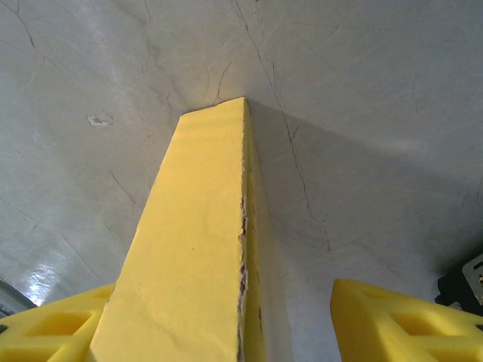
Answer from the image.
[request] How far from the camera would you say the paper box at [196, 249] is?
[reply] It's roughly 72 mm from the lens.
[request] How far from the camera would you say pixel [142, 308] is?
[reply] It's roughly 63 mm from the lens.
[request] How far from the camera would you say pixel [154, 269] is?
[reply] It's roughly 70 mm from the lens.
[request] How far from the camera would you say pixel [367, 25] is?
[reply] It's roughly 104 mm from the lens.
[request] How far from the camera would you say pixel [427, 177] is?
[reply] It's roughly 151 mm from the lens.
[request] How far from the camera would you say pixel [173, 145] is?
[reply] It's roughly 114 mm from the lens.
